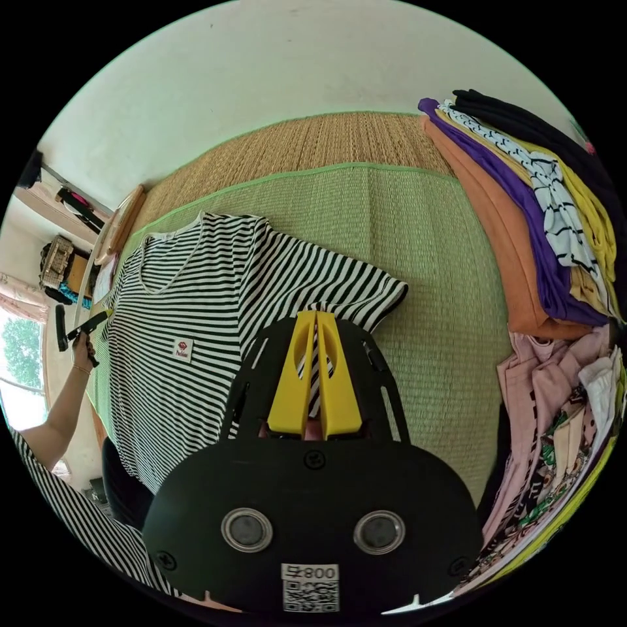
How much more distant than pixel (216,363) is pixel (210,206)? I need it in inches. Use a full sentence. Seen from the camera, pixel (210,206) lies further off than pixel (216,363) by about 3.3 inches.
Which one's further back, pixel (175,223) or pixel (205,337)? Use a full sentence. Ranking pixel (175,223) and pixel (205,337) by depth, the farther comes out as pixel (175,223).
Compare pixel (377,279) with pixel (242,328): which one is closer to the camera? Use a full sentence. Of pixel (377,279) and pixel (242,328), the lower depth value goes to pixel (377,279).
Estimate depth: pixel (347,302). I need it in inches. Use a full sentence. The camera is separated from pixel (347,302) by 7.9 inches.
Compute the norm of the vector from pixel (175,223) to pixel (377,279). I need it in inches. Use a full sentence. The distance separating pixel (175,223) and pixel (377,279) is roughly 20.3 inches.
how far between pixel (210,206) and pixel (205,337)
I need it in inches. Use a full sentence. The estimated distance from pixel (205,337) to pixel (210,206) is 11.7 inches.
